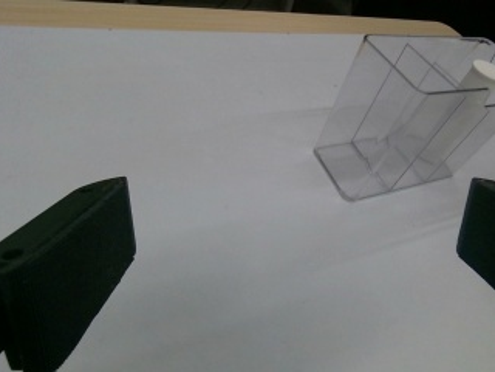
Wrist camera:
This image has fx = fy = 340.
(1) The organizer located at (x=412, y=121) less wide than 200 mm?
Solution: yes
